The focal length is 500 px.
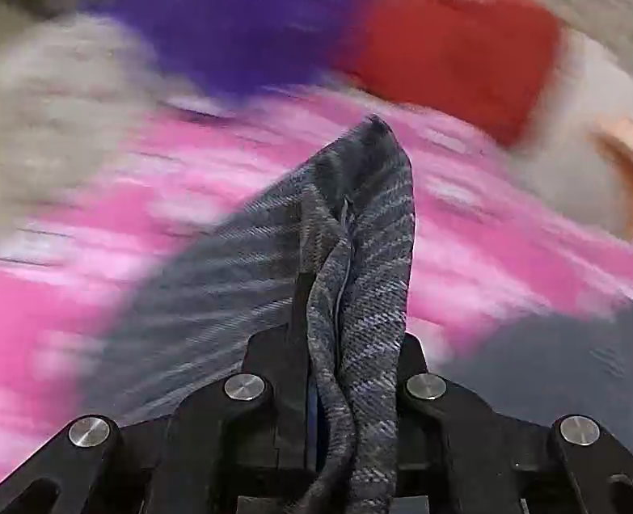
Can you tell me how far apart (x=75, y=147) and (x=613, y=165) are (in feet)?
2.615

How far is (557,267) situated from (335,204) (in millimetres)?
332

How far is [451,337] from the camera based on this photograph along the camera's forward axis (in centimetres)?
34.0

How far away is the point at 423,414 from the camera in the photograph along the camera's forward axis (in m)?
0.083

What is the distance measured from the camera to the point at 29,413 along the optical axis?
21.4 centimetres

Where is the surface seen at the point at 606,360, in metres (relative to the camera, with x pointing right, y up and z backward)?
(0.230, -0.093, -0.349)

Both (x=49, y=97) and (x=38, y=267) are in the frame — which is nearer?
(x=38, y=267)

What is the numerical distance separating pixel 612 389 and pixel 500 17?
656 mm

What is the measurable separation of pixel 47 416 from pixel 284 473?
0.648 feet

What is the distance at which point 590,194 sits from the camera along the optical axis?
0.758 meters

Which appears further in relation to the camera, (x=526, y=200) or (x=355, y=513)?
(x=526, y=200)

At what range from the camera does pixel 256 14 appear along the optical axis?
472 mm

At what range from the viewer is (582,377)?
33.7 centimetres

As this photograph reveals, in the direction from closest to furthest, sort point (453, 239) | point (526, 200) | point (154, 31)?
point (453, 239) → point (526, 200) → point (154, 31)

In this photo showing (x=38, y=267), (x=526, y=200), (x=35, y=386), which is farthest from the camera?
(x=526, y=200)

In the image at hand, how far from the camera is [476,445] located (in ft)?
0.239

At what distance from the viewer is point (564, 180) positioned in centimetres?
77.6

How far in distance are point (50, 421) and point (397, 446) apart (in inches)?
8.12

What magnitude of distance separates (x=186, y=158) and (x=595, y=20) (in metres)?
0.840

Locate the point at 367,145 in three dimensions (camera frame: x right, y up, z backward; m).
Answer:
(0.015, 0.033, -0.143)

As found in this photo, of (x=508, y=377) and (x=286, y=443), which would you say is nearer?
(x=286, y=443)

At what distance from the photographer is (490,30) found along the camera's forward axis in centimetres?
74.0

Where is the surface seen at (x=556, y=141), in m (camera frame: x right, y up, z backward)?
(0.417, 0.189, -0.776)
